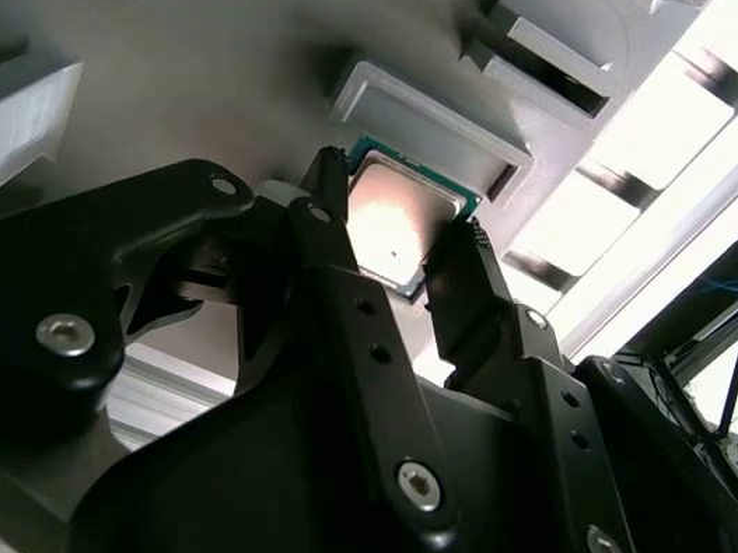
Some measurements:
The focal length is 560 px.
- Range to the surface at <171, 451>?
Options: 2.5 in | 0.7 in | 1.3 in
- 2.5 in
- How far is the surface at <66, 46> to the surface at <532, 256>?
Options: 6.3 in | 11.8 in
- 6.3 in
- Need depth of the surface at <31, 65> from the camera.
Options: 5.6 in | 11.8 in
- 5.6 in
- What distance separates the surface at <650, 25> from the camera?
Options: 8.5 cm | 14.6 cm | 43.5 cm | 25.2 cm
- 14.6 cm
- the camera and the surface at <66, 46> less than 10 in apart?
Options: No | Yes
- Yes
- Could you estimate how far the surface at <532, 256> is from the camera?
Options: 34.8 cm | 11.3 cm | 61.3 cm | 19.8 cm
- 19.8 cm
